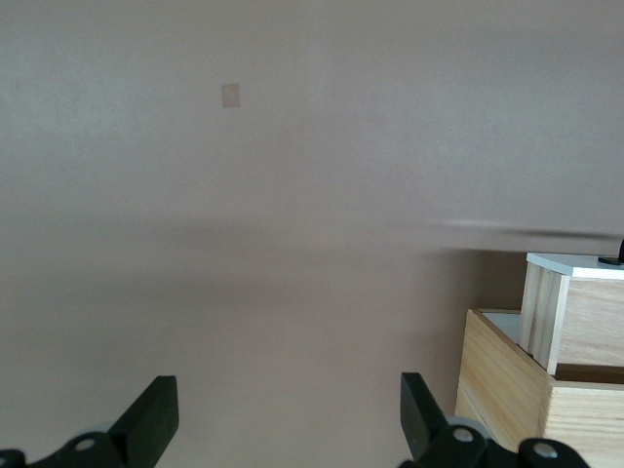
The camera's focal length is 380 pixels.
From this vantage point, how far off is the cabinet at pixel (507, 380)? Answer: 41.4 cm
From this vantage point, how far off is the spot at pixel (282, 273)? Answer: 53.6 cm
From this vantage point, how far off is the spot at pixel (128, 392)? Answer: 57.4 cm
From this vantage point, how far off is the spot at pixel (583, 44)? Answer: 47.4 cm
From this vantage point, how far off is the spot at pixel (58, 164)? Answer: 51.1 cm
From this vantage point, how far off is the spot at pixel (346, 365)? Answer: 56.1 cm
